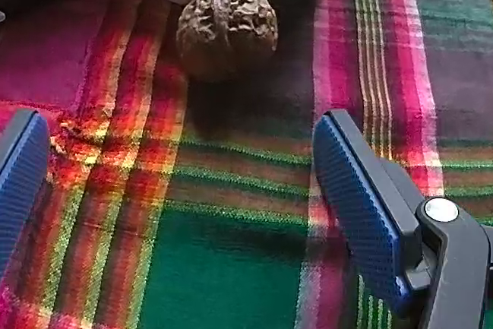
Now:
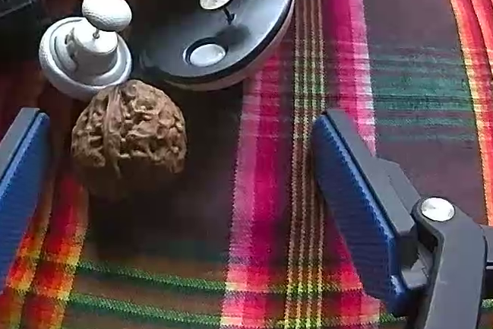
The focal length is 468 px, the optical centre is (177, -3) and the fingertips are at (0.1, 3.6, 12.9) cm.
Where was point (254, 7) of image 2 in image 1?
out of view
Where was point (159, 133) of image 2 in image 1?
[260, 12]
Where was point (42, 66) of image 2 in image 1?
out of view
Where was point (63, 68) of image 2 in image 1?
out of view
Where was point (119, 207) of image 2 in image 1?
[219, 86]
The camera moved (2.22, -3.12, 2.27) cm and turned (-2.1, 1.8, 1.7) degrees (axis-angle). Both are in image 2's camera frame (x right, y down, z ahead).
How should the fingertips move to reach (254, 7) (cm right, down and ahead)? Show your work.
In image 1: out of view, so can't triangulate
Estimated depth ~ 12.4 cm
Right of the camera = (x - centre x) * depth / focal length = (254 - 177) * 12.4 / 468 = 2.0 cm
Down from the camera = (y - centre y) * depth / focal length = (7 - (-3)) * 12.4 / 468 = 0.3 cm
From the fingertips = (right, down, depth) - fingertips = (2.0, 0.3, 12.4) - (0.1, 3.6, 12.9) = (1.9, -3.3, -0.5) cm
Is that point where the fingertips would close? no
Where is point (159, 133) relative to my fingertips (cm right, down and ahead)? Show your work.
In image 1: (260, 12)
Lens distortion: small
With the camera's turn undone = (260, 12) rotated by (2.1, -1.8, -1.7) degrees = (245, -7)
Shift in y = -7 - 133 = -140 px
Pixels from centre = -7 - (-3) = -4 px
Depth = (focal length * move down - pixels from centre * move ahead) / shift = (468 * (-3.12) - (-4) * 2.27) / (-140) = (-1460.16 - (-9.08)) / (-140) = -1451.08 / (-140) = 10.4 cm
Right of the camera = (x - centre x) * depth / focal length = (159 - 177) * 10.4 / 468 = -0.4 cm
Down from the camera = (y - centre y) * depth / focal length = (133 - (-3)) * 10.4 / 468 = 3.0 cm
From the fingertips = (right, down, depth) - fingertips = (-0.4, 3.0, 10.4) - (0.1, 3.6, 12.9) = (-0.5, -0.6, -2.5) cm
Is that point where the fingertips would close? maybe
